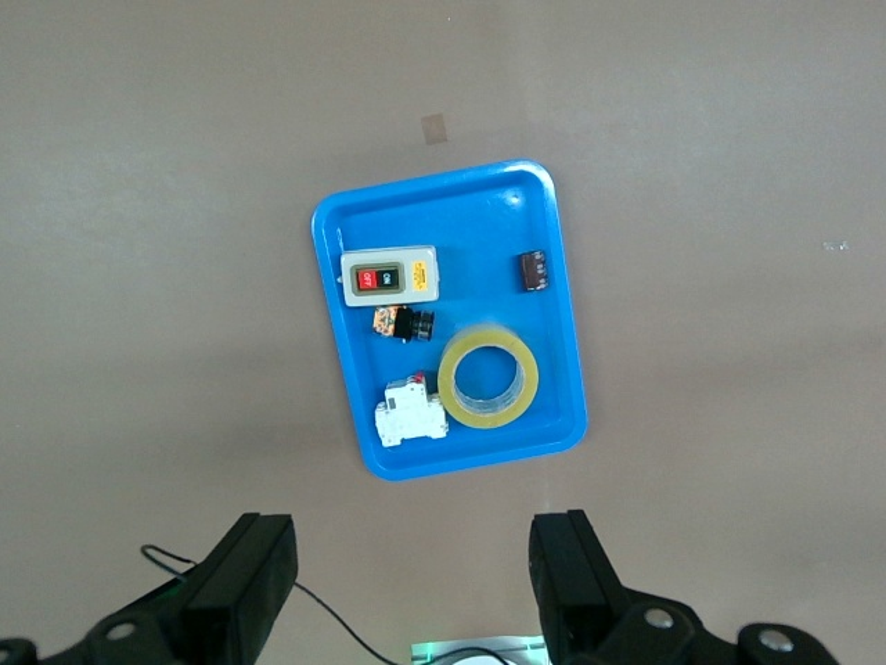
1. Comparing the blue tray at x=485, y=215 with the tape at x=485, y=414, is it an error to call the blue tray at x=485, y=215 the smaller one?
yes
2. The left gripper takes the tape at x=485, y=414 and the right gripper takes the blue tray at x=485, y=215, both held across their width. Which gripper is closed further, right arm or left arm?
left arm
